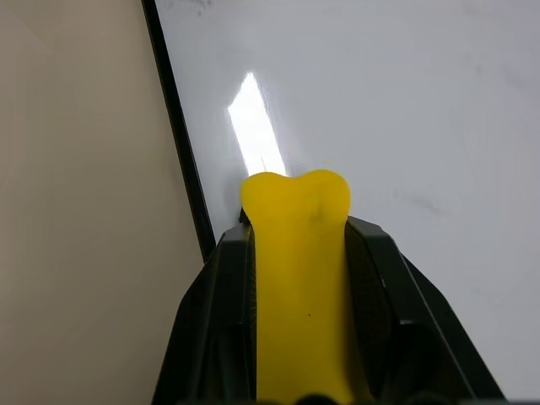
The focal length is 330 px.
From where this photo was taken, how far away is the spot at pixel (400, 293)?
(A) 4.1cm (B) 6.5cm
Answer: B
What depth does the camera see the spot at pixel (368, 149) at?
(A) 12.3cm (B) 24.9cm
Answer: A
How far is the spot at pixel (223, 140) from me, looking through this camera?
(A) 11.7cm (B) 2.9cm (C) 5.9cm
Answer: A
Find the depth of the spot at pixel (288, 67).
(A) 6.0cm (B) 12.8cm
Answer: B
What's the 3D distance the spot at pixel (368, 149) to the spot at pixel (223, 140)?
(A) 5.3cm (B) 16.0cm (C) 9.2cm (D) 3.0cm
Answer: A
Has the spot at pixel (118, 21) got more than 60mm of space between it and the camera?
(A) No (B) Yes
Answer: B
